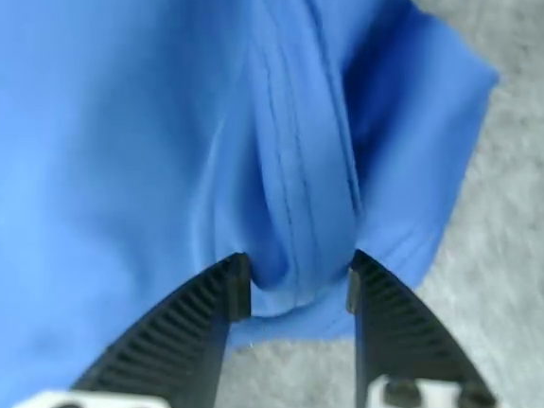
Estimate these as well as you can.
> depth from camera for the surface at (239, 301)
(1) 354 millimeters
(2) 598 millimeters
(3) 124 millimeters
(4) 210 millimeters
3
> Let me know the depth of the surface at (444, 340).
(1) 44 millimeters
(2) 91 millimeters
2
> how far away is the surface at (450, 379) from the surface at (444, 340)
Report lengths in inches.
0.4 inches.
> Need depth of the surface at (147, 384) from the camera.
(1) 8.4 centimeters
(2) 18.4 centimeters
1
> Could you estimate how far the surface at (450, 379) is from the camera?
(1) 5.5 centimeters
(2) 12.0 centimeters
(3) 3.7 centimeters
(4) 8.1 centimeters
4
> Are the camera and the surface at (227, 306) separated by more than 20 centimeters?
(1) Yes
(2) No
2
